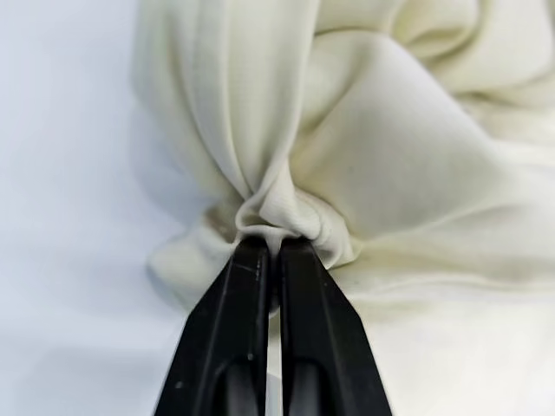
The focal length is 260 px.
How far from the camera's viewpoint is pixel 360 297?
89mm

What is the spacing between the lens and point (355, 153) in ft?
0.235

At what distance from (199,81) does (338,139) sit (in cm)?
3.8

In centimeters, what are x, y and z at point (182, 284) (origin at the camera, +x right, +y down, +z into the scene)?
(-3.4, 2.2, 9.5)

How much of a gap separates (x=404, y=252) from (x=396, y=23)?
0.062 metres

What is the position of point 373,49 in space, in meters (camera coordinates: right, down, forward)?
(0.022, -0.040, 0.061)

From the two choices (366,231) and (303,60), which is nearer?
(303,60)

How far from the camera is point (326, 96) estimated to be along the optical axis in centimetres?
6.7

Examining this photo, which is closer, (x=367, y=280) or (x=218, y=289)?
(x=218, y=289)

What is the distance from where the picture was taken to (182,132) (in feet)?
0.247

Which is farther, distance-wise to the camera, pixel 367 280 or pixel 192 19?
pixel 367 280

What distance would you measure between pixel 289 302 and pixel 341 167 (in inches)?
1.58

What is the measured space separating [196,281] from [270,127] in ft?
0.190

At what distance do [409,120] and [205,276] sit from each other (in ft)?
0.253

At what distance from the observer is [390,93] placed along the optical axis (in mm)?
62

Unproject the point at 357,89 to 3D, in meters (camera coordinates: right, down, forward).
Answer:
(0.020, -0.032, 0.064)

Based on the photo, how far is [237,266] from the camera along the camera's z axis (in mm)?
69

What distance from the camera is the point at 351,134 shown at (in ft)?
0.227

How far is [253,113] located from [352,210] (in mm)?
40

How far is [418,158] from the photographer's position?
0.067 meters

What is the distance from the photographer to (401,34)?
6.2 cm
